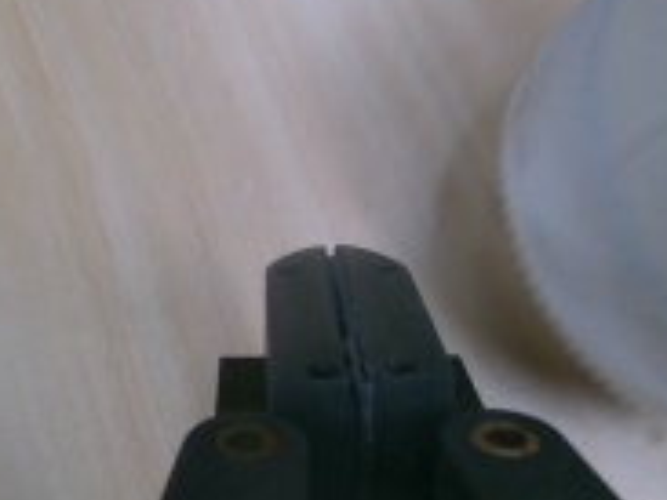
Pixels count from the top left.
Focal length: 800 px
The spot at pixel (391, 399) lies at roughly 3.1 inches from the camera.
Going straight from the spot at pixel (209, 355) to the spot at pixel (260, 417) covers 3.4 inches.
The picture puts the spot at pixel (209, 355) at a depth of 6.2 inches.
